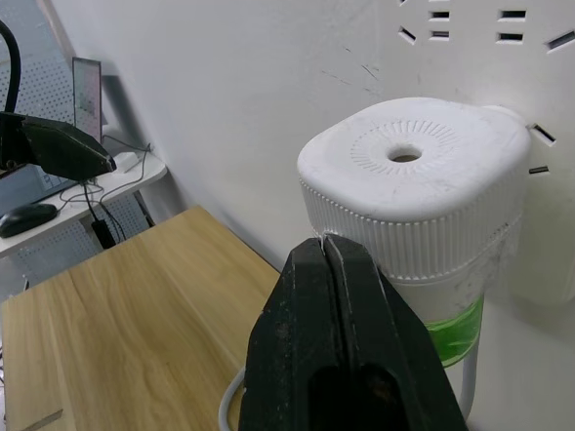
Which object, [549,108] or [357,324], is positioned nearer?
[357,324]

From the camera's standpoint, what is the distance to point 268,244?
1.615 feet

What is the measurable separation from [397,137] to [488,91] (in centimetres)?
4.2

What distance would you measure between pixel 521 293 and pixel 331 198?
10.6 centimetres

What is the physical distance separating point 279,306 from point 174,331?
1.231 ft

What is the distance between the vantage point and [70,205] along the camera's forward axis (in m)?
0.807

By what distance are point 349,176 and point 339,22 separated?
0.144 m

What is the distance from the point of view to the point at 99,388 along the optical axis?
37.0 centimetres

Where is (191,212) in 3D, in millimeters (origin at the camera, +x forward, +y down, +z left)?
(613, -5, 152)

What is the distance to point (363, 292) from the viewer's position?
7.2 cm

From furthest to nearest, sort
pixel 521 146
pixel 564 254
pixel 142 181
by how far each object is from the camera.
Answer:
pixel 142 181, pixel 564 254, pixel 521 146

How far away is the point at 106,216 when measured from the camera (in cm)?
81.1

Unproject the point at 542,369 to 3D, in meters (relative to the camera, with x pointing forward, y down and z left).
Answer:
(0.196, 0.080, -0.133)

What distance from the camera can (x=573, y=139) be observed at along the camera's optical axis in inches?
4.32

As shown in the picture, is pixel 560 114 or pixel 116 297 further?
pixel 116 297

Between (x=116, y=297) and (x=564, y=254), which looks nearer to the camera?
(x=564, y=254)

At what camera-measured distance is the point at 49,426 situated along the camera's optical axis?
349mm

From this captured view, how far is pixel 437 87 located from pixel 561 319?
0.123 m

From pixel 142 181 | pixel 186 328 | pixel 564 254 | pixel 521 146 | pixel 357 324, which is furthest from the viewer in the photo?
pixel 142 181

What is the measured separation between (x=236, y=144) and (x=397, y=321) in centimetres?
37.2

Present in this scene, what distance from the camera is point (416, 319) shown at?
0.072 m

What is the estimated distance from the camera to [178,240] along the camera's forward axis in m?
0.552

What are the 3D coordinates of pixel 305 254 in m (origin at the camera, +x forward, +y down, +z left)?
(0.090, 0.009, -0.004)
